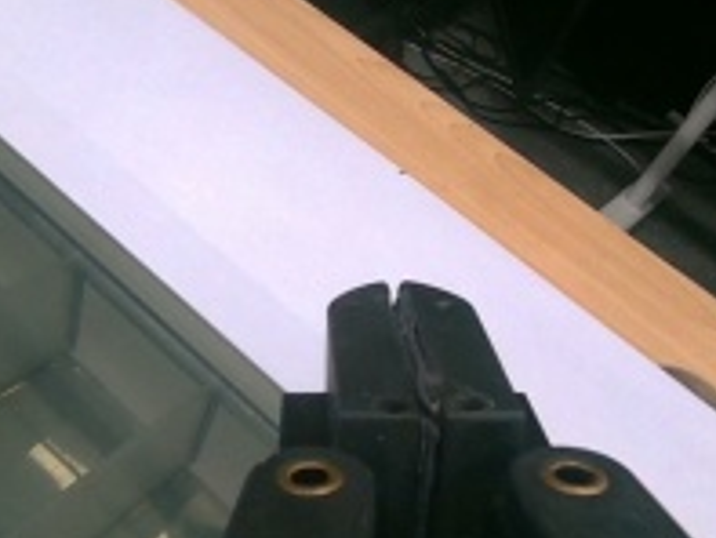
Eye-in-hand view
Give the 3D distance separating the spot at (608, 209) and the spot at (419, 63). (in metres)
0.517 metres
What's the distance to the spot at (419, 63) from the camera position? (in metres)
1.763 metres
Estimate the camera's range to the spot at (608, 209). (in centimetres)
161.1 centimetres
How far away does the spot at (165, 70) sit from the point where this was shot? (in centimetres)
33.1 centimetres
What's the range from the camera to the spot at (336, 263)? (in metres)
0.287 metres
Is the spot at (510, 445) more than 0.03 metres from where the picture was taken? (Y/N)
Y
